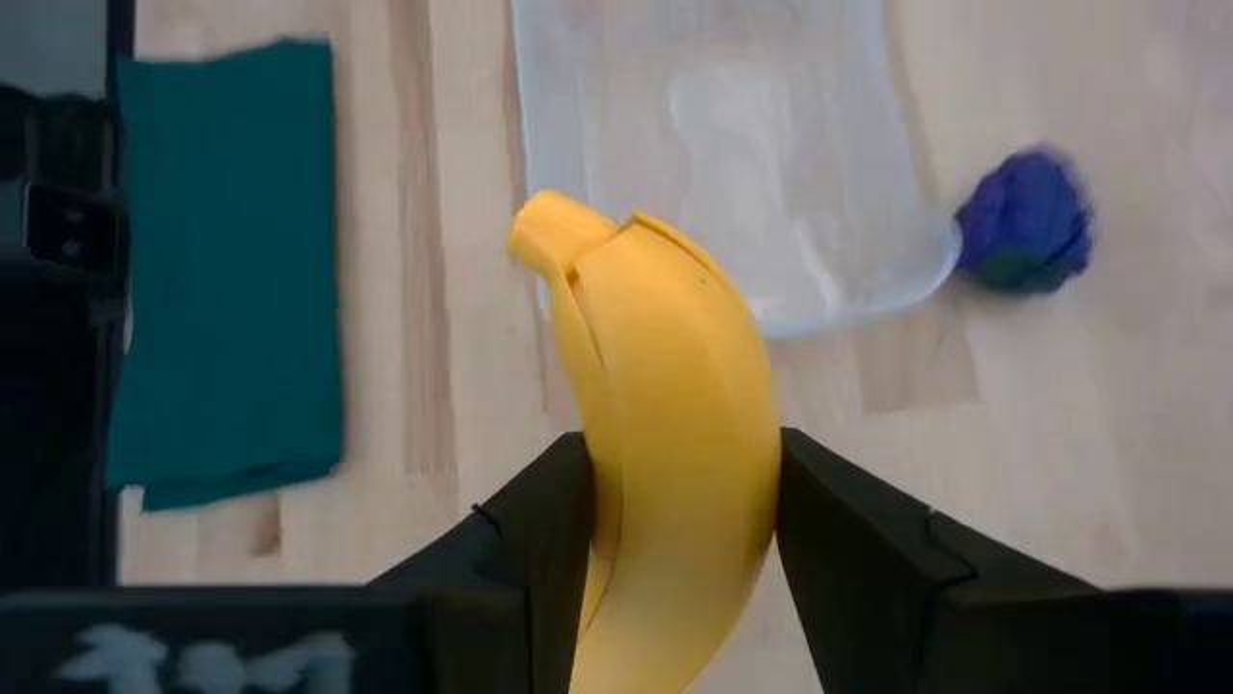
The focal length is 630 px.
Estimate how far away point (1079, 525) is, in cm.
25.3
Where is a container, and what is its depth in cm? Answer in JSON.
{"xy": [713, 118], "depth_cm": 30.3}
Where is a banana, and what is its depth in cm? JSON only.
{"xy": [661, 349], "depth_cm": 9.2}
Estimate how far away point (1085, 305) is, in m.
0.27
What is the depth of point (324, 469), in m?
0.30
